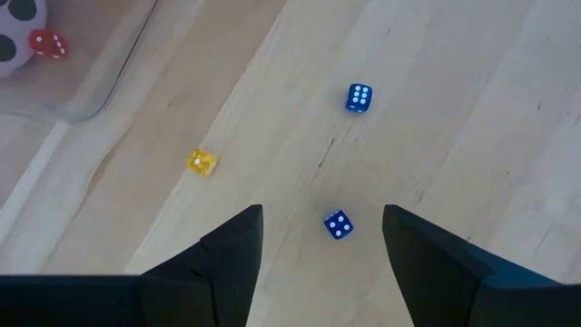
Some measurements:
The small blue die at (338, 225) is not as close as the small yellow die at (201, 163) to which side edge of the photo, left or right?

left

Which would a vertical shutter slit moving right-to-left across the frame expose first, the small blue die at (338, 225) or the small yellow die at (201, 163)?

the small blue die

